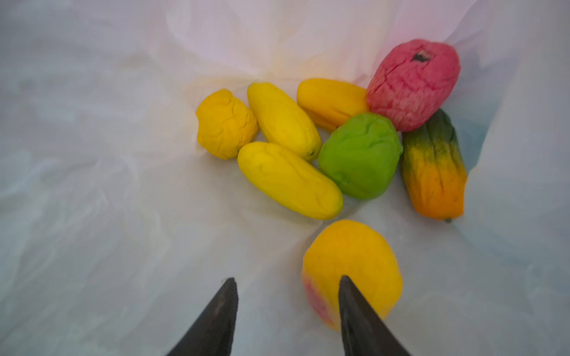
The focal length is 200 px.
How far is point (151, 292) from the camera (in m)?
0.183
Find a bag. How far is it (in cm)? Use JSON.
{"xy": [133, 219], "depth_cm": 22.4}
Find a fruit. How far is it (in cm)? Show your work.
Position in the image: (286, 124)
Opposite edges: (266, 138), (298, 106)
Apparent size = √((298 − 266)² + (138 − 106)²) = 45 px
Real size ≈ 5.2 cm
Depth = focal length × real size / apparent size = 200 × 5.2 / 45 = 23.1 cm
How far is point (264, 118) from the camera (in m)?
0.223
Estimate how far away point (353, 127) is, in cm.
19.2
